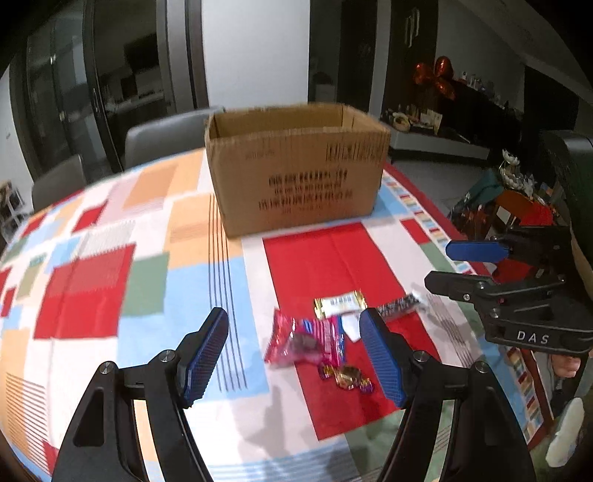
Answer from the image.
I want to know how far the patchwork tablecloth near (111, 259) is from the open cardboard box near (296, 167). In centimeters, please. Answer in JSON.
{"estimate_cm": 33.9}

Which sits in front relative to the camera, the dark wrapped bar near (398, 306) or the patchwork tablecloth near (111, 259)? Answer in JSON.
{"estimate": "dark wrapped bar"}

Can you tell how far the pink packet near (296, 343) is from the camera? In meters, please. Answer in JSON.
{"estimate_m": 0.206}

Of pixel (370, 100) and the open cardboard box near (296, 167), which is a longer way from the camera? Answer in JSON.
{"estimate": "pixel (370, 100)"}

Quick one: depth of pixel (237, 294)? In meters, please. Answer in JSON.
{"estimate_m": 0.267}

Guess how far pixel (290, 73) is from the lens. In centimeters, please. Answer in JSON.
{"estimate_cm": 104.0}

